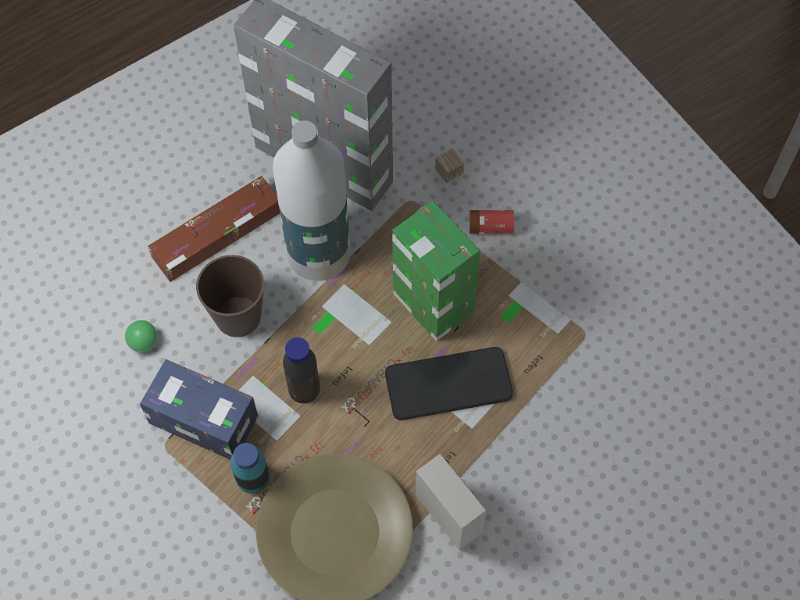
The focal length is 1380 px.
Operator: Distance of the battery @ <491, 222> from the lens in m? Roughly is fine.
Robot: approx. 1.9 m
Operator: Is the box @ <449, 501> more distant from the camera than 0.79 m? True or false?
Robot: true
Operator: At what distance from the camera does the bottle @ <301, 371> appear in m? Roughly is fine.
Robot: approx. 1.7 m
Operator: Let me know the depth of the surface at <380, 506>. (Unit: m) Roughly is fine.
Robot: approx. 1.7 m
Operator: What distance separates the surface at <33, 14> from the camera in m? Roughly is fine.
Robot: approx. 3.1 m
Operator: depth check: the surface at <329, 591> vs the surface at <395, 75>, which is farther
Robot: the surface at <395, 75>
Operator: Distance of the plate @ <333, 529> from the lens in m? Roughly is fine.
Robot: approx. 1.7 m
